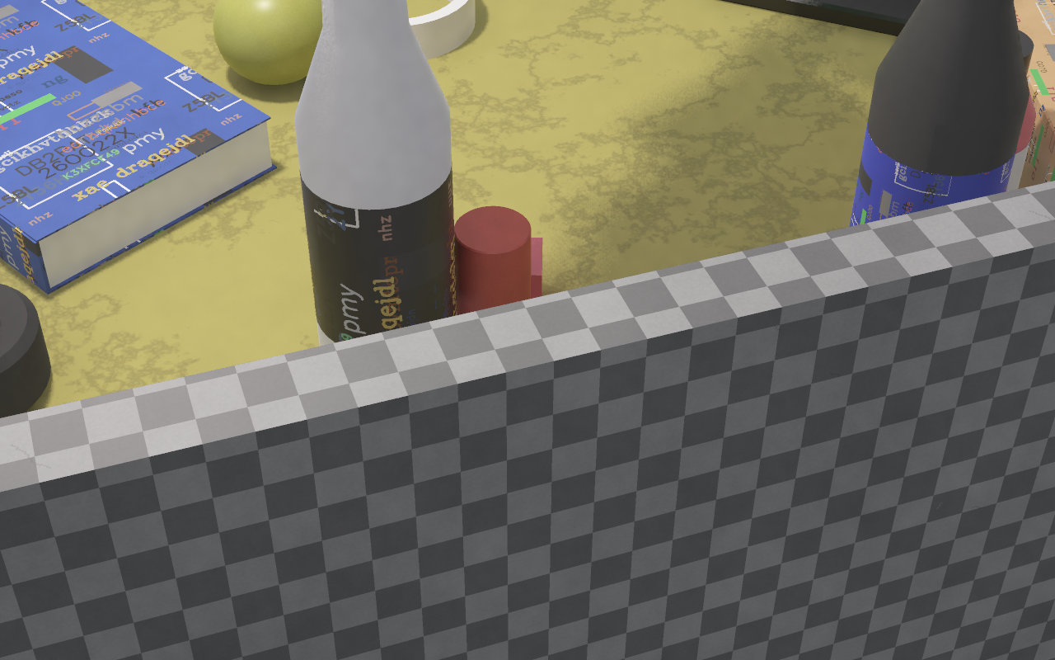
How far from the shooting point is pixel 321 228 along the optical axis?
62.8 centimetres

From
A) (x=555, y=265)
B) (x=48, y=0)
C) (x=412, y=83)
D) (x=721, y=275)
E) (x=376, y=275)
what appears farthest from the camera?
(x=48, y=0)

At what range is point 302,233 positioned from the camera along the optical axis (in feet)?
2.579

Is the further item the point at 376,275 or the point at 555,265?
the point at 555,265

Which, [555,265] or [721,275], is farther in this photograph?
[555,265]

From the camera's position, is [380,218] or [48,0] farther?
[48,0]

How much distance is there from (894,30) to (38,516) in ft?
2.354

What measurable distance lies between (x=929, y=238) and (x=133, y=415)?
0.176m

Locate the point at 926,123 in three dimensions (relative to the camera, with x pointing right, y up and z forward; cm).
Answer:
(15.4, 8.0, 61.7)

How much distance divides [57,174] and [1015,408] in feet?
1.705

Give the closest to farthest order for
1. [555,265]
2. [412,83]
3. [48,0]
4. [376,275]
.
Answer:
[412,83] → [376,275] → [555,265] → [48,0]

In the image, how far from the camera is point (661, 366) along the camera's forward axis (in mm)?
339

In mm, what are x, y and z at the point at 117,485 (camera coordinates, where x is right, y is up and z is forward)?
(-79, -30, 308)

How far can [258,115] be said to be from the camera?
80.7 centimetres

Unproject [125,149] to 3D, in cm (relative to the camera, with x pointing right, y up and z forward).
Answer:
(-19.7, 8.8, 78.4)

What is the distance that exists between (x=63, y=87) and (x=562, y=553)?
548mm

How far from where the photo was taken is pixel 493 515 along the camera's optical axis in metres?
0.351

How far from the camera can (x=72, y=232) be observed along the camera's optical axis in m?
0.747

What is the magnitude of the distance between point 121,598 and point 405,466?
0.210 feet

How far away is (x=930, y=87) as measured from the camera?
2.009 feet

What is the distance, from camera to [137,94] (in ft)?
2.692

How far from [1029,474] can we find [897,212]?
0.253 m

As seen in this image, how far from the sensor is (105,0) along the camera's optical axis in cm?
95.3
